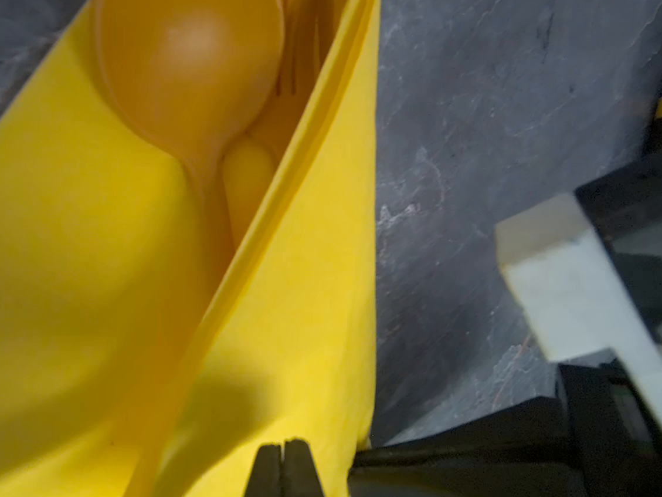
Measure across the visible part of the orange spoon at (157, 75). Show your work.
Real size: about 3.7 cm
Edge pixels: (97, 60), (263, 102)
Size in pixels = sqrt((263 - 97)^2 + (102 - 60)^2) = 171 px
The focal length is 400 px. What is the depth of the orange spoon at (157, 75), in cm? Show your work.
Distance from the camera = focal length * real size / size in pixels = 400 * 3.7 / 171 = 8.7 cm
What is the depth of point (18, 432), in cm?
9.4
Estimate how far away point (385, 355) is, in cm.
16.4
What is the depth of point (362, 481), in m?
0.151
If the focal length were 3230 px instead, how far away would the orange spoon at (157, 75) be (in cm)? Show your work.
Distance from the camera = focal length * real size / size in pixels = 3230 * 3.7 / 171 = 69.9 cm
